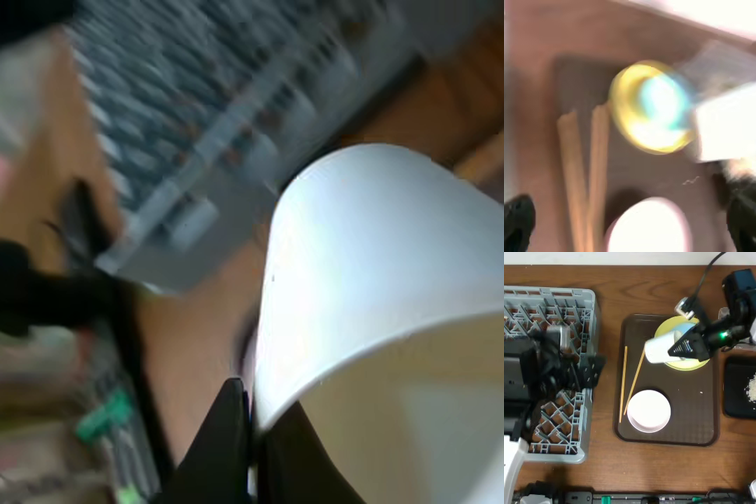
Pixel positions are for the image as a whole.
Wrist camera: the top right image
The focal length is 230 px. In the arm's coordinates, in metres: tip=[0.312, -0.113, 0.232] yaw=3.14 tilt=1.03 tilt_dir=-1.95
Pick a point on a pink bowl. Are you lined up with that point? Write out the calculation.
Pink bowl: at (645, 227)
Spot straight below the gripper: (526, 226)
Offset right in the picture ~ 0.167 m
Offset up in the picture ~ 0.004 m
Picture right, in the arm's axes = (cos(yaw), sin(yaw)) = (cos(3.14), sin(3.14)) = (-1.000, 0.002)
Picture up, in the arm's axes = (-sin(yaw), cos(yaw)) = (-0.002, -1.000)
Move = offset right * picture right + offset up * picture up = 0.167 * (-1.000, 0.002) + 0.004 * (-0.002, -1.000) = (-0.167, -0.004) m
New position = tip + move = (0.312, -0.113) + (-0.167, -0.004) = (0.145, -0.117) m
Distance to move = sqrt((-0.167)**2 + (-0.004)**2) = 0.167 m
Lined up (within 0.02 m)? 0.167 >= 0.02, so no
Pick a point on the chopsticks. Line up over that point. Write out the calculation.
Chopsticks: at (575, 169)
Spot straight below the gripper: (526, 226)
Offset right in the picture ~ 0.052 m
Offset up in the picture ~ 0.081 m
Picture right, in the arm's axes = (cos(yaw), sin(yaw)) = (cos(3.14), sin(3.14)) = (-1.000, 0.002)
Picture up, in the arm's axes = (-sin(yaw), cos(yaw)) = (-0.002, -1.000)
Move = offset right * picture right + offset up * picture up = 0.052 * (-1.000, 0.002) + 0.081 * (-0.002, -1.000) = (-0.052, -0.081) m
New position = tip + move = (0.312, -0.113) + (-0.052, -0.081) = (0.260, -0.194) m
Distance to move = sqrt((-0.052)**2 + (-0.081)**2) = 0.096 m
Lined up before the move (within 0.02 m)? 0.096 >= 0.02, so no
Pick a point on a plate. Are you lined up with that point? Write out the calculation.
Plate: at (649, 104)
Spot straight below the gripper: (526, 226)
Offset right in the picture ~ 0.165 m
Offset up in the picture ~ 0.210 m
Picture right, in the arm's axes = (cos(yaw), sin(yaw)) = (cos(3.14), sin(3.14)) = (-1.000, 0.002)
Picture up, in the arm's axes = (-sin(yaw), cos(yaw)) = (-0.002, -1.000)
Move = offset right * picture right + offset up * picture up = 0.165 * (-1.000, 0.002) + 0.210 * (-0.002, -1.000) = (-0.165, -0.210) m
New position = tip + move = (0.312, -0.113) + (-0.165, -0.210) = (0.147, -0.323) m
Distance to move = sqrt((-0.165)**2 + (-0.210)**2) = 0.267 m
Lined up (within 0.02 m)? 0.267 >= 0.02, so no
